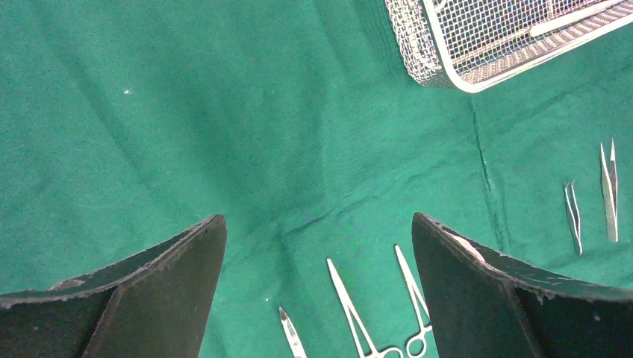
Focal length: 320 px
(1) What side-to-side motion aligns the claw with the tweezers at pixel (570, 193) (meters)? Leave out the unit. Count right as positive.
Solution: +0.293
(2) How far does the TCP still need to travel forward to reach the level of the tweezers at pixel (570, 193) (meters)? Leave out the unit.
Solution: 0.142
